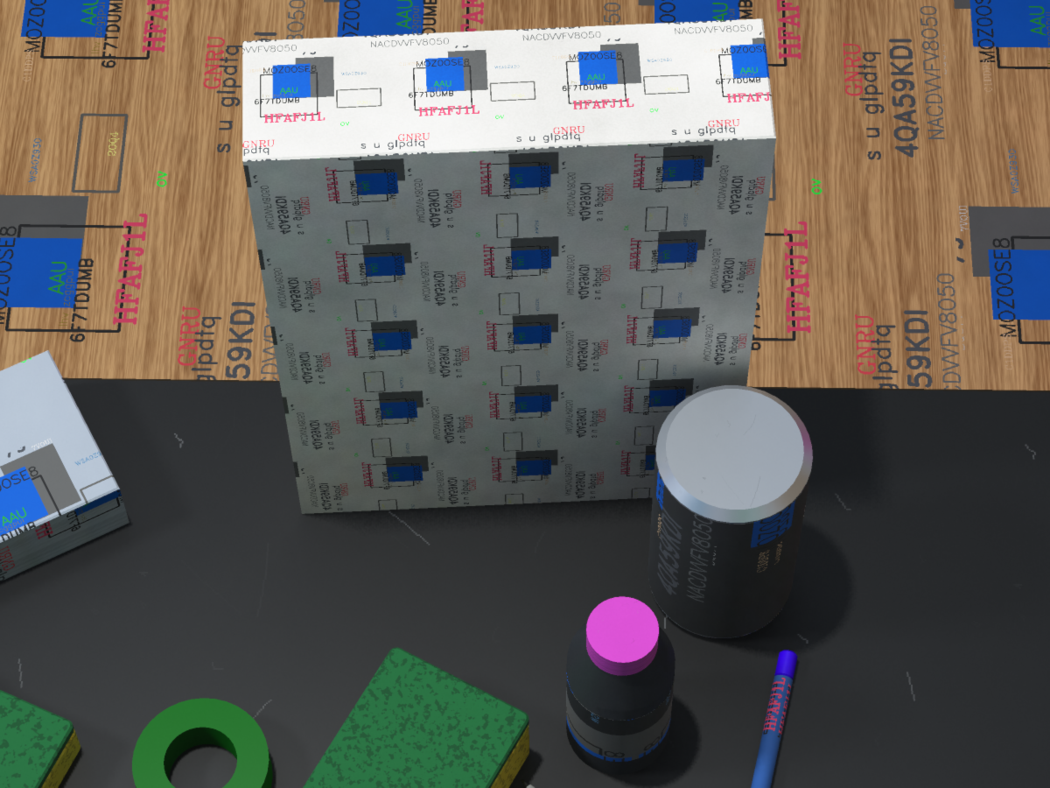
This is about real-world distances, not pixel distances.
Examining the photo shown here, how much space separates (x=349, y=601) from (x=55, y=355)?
1075 millimetres

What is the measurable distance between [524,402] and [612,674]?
0.13m

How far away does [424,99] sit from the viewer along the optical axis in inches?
42.32

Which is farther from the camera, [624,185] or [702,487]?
[702,487]

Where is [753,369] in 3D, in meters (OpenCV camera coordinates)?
(0.186, -0.020, 2.301)

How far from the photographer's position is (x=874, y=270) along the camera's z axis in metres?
2.35

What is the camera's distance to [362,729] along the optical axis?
47.89 inches

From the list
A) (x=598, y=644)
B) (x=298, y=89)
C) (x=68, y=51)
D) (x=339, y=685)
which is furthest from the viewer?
(x=68, y=51)

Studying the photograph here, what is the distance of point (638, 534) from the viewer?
130.6cm

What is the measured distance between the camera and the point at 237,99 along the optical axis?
2.44m

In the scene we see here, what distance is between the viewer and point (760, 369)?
2.30 metres

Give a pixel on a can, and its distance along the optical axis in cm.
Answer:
[727,510], 117.5 cm

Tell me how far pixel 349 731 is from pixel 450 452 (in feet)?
0.45

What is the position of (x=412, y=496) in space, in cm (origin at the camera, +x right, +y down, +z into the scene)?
(-5.2, 4.7, 130.2)

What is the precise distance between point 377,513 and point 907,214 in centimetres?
115.0

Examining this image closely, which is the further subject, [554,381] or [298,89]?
[554,381]

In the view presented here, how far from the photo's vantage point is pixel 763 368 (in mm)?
2302

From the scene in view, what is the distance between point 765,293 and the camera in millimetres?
2337
